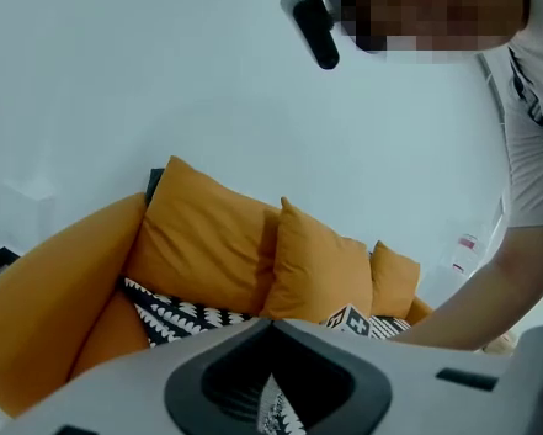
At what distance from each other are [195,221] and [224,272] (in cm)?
15.9

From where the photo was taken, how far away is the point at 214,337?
0.252 ft

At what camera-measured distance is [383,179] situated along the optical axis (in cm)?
80.9

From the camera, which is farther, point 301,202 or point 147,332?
point 301,202

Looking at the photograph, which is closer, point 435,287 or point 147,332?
point 147,332

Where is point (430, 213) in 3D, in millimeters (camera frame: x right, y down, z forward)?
(992, -42, 961)

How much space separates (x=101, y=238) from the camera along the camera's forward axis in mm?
275

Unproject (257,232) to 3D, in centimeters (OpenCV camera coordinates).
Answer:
(-3.9, 4.2, 52.7)

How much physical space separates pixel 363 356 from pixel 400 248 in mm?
1168

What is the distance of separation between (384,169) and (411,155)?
212mm

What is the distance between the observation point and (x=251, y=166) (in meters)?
0.661

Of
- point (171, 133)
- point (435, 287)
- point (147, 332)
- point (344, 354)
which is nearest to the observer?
point (344, 354)

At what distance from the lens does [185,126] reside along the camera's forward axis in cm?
57.3

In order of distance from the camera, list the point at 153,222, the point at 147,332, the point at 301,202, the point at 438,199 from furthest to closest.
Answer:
1. the point at 438,199
2. the point at 301,202
3. the point at 153,222
4. the point at 147,332

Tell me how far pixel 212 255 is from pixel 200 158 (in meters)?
0.350

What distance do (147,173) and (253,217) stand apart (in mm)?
413

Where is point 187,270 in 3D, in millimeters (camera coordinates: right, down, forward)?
(-215, 133, 439)

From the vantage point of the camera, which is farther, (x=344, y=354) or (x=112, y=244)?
(x=112, y=244)

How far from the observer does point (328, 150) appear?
711 mm

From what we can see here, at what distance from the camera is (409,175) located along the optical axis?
84.4 cm

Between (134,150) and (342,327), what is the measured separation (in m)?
0.774

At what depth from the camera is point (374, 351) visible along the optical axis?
0.190 feet

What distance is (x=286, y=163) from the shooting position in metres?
0.686
